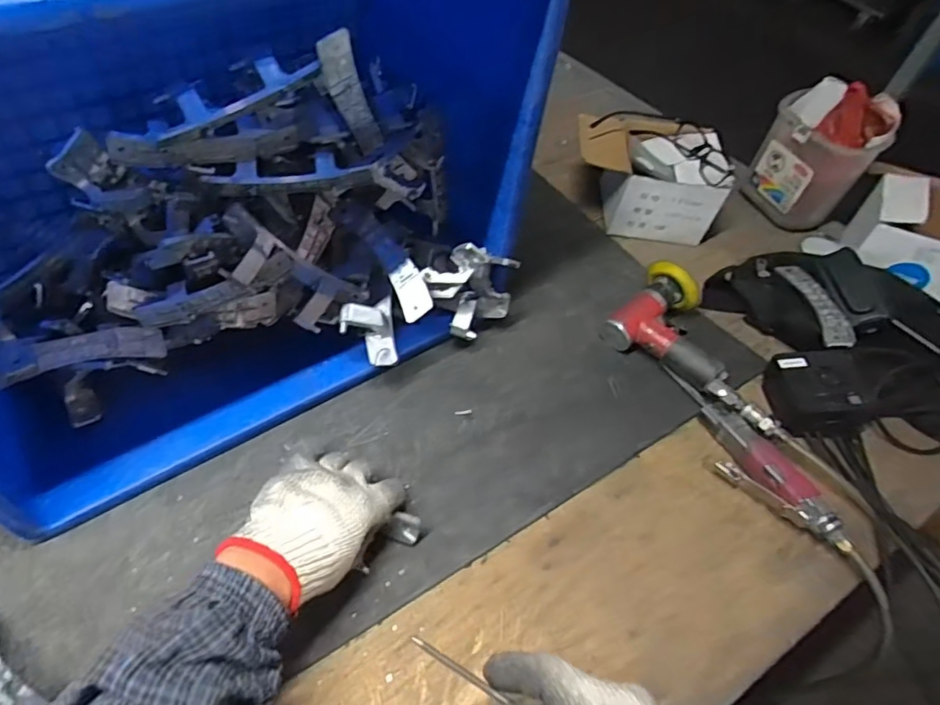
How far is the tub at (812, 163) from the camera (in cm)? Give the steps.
Opposite edges: (885, 94), (771, 222)
Actual size ~ 24.6 cm
Apparent size = sqrt((885 - 771)**2 + (222 - 94)**2) = 171 px
Focal length ~ 570 px
Distance = focal length * actual size / apparent size = 570 * 24.6 / 171 = 82.0 cm
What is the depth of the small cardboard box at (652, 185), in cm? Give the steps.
Opposite edges: (590, 165), (743, 165)
Actual size ~ 21.8 cm
Apparent size = 743 - 590 = 153 px
Distance = focal length * actual size / apparent size = 570 * 21.8 / 153 = 81.2 cm
